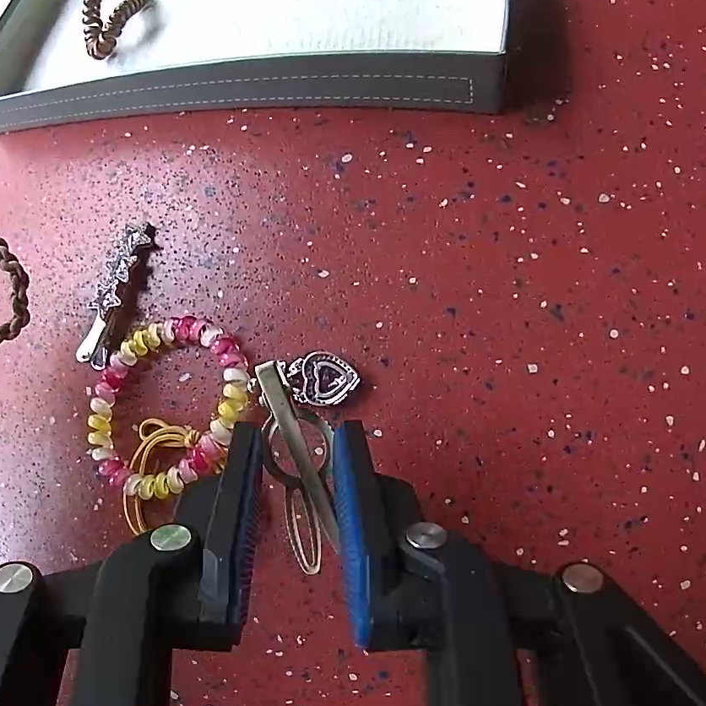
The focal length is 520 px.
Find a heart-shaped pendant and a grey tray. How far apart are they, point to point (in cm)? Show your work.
Heart-shaped pendant: at (329, 380), depth ≈ 17.1 cm
Grey tray: at (241, 95), depth ≈ 20.5 cm
Offset across the image ≈ 11.8 cm
Depth offset = 20.5 - 17.1 = 3.4 cm
Total distance = sqrt(offset across the image^2 + depth offset^2) = sqrt(11.8^2 + 3.4^2) = 12.3 cm
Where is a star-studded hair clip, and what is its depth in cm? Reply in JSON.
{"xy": [118, 281], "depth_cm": 20.2}
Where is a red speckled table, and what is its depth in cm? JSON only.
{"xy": [646, 281], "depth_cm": 14.9}
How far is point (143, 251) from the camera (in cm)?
21.2
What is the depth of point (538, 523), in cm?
14.2
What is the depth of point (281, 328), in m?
0.18
